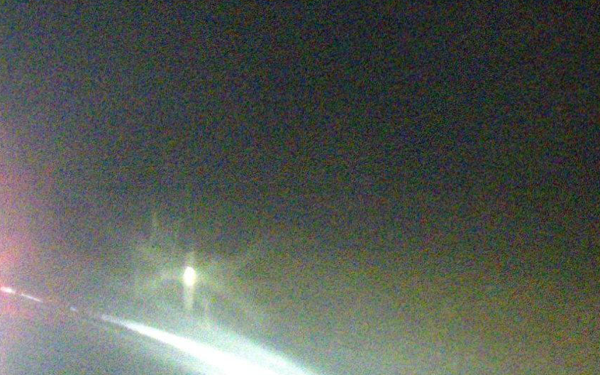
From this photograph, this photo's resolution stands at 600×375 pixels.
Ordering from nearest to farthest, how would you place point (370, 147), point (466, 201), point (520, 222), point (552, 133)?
point (552, 133) → point (520, 222) → point (466, 201) → point (370, 147)

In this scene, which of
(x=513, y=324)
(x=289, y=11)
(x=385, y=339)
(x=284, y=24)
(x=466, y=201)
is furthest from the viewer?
(x=284, y=24)

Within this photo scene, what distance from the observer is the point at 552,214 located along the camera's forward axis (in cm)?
2913

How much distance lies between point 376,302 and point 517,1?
16.0ft

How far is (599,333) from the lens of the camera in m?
21.3

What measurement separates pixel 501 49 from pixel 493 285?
640 cm

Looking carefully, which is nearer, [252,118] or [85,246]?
[252,118]

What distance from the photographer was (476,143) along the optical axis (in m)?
32.8

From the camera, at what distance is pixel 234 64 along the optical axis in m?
50.5

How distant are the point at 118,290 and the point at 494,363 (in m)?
24.8

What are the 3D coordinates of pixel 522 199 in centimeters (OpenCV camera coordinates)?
(285, 15, 3137)

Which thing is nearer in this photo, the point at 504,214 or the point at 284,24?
the point at 504,214

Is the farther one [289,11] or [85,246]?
[85,246]

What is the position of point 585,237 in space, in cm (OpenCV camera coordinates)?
(332, 58, 2851)

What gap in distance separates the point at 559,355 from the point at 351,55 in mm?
22166

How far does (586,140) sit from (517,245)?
1.55m

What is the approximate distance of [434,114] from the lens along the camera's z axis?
34.8 metres

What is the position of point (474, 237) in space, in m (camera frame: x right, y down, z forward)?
(2.15, 0.62, 30.27)

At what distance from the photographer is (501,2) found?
3255 cm

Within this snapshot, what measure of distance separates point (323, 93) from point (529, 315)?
2147 cm

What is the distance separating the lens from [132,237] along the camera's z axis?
52.1 meters

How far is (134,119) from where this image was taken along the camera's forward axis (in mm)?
61897

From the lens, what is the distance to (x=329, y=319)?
30.2 m
